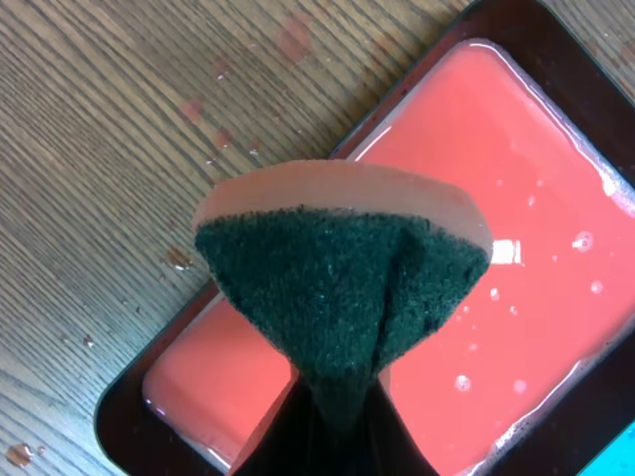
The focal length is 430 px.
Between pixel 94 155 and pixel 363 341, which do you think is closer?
pixel 363 341

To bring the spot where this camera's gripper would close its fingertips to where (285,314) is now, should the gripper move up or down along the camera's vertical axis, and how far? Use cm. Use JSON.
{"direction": "up", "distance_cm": 2.1}

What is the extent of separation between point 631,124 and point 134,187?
0.778 feet

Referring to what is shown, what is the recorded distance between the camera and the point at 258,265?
7.6 centimetres

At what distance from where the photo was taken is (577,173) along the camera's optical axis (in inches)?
8.52

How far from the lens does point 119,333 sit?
229 mm

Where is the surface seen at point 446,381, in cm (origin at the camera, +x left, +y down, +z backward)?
(-7.0, 7.8, -22.9)

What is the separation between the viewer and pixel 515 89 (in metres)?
0.211

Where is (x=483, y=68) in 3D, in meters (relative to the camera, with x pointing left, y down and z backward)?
(-0.083, -0.085, -0.210)

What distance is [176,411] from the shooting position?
0.227m

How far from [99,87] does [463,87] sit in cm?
18.1

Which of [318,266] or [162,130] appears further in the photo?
[162,130]

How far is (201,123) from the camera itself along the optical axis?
0.219 m

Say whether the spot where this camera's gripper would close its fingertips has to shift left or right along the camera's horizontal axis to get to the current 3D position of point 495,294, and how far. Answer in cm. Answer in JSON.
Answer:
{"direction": "right", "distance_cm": 9.1}

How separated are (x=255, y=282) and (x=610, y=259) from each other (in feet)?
0.726

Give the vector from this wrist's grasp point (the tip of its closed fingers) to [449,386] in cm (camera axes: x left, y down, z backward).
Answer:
(-6.8, 4.7, -13.4)

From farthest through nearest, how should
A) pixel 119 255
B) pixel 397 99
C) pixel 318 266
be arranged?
pixel 119 255
pixel 397 99
pixel 318 266

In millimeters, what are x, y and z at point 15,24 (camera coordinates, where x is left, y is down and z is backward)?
(146, -104, -213)

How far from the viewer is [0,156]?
219 mm

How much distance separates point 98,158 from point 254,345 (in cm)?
12.4

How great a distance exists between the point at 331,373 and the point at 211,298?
0.500 feet

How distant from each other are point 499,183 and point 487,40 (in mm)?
70

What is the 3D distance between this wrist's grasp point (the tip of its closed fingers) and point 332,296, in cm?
3.2

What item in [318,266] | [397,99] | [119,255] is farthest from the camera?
[119,255]

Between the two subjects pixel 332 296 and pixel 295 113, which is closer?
pixel 332 296

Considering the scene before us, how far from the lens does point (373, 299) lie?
0.243 ft

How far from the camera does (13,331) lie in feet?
0.749
